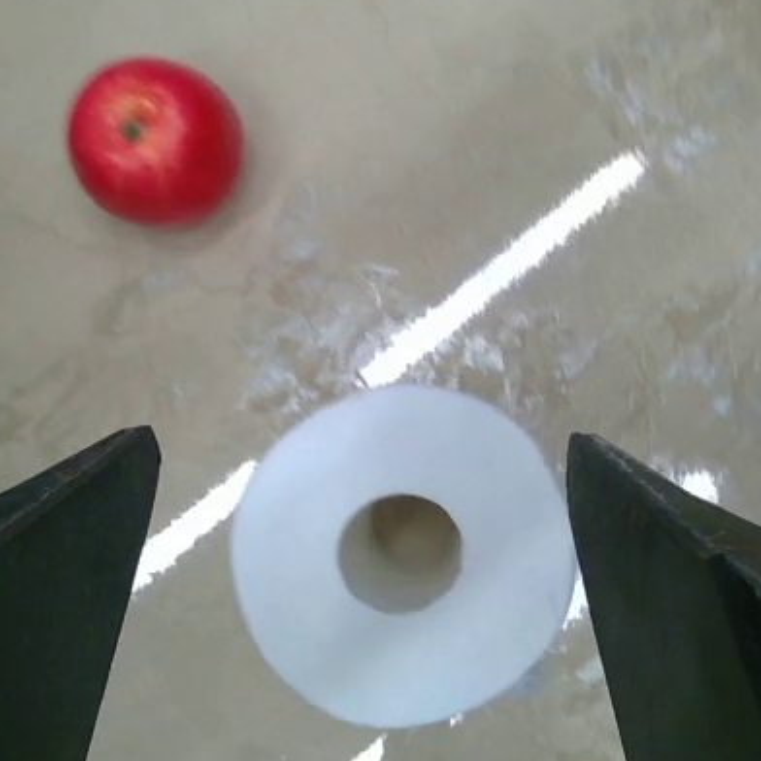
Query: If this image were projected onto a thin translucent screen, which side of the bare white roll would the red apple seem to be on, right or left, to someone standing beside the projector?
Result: Left.
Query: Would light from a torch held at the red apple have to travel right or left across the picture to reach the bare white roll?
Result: Right.
